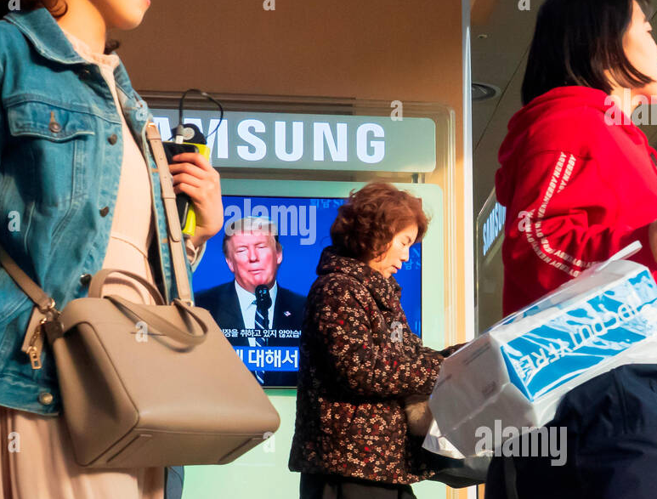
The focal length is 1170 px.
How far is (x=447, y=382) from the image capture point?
2.42 meters

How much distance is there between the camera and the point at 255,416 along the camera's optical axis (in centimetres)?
181

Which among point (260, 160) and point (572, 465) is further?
point (260, 160)

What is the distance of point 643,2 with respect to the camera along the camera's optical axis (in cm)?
276

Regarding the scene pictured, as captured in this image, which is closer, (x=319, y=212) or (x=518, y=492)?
(x=518, y=492)

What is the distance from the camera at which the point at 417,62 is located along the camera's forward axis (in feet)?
17.8

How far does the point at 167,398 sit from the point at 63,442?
8.2 inches

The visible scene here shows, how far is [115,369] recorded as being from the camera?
5.47ft

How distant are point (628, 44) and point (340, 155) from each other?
2609 mm

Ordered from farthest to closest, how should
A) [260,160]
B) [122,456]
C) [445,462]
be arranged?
[260,160] → [445,462] → [122,456]

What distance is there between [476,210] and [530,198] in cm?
1372

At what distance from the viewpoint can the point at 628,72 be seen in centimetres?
267

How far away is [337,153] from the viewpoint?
5.22m

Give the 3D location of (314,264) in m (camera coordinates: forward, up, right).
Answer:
(5.16, -0.07, -0.06)

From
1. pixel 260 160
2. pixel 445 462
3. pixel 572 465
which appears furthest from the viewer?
pixel 260 160

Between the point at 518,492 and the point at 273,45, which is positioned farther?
the point at 273,45

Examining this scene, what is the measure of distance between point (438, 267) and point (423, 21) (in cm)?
116

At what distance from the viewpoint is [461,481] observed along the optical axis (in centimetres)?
326

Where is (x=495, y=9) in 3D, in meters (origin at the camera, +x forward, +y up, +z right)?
(7.90, 1.60, 1.11)

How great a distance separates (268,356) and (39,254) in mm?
3223

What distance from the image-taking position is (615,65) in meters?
2.68

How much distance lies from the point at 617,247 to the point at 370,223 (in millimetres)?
1088

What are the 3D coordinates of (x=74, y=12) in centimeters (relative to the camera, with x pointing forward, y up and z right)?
(209, 43, -46)
